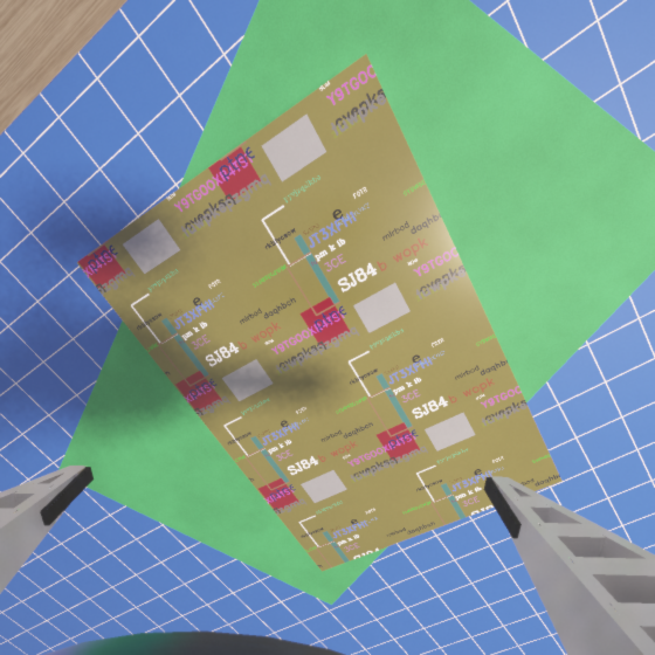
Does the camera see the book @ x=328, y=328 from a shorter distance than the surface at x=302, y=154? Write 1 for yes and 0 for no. 0
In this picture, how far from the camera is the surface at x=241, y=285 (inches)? 6.2 inches
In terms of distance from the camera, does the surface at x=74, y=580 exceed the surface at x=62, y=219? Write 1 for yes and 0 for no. 1
